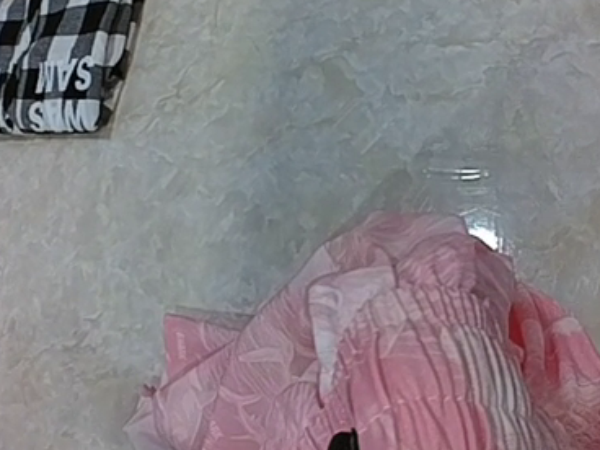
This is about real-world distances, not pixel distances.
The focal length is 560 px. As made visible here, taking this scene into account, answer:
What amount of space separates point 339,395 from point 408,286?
3.0 centimetres

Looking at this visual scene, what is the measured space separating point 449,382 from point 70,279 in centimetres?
52.4

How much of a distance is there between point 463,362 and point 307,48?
423 millimetres

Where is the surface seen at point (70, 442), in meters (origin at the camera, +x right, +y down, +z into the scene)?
(-0.241, 0.228, 0.521)

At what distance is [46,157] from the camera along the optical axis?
1.974 ft

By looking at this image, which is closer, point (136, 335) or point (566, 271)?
point (566, 271)

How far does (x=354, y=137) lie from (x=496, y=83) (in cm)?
12.4

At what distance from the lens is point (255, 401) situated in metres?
0.35

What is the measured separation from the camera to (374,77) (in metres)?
0.45

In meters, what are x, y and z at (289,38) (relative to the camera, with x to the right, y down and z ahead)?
(-0.012, -0.171, 0.494)

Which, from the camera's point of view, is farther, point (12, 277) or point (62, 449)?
point (12, 277)

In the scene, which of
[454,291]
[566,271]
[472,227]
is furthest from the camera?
[472,227]

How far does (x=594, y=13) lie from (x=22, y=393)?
684mm

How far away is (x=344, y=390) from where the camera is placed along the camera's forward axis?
0.364 feet

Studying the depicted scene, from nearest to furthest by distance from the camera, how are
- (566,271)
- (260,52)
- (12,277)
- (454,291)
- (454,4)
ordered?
(454,291) < (566,271) < (454,4) < (260,52) < (12,277)

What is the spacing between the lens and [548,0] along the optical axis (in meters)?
0.40

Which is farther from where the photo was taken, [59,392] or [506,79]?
[59,392]

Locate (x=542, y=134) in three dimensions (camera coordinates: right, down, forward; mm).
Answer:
(183, -67, 389)

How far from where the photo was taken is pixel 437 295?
0.398 feet

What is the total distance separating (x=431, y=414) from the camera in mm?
97

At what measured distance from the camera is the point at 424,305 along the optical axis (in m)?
0.12

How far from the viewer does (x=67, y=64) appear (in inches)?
21.67

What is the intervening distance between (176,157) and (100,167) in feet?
0.34
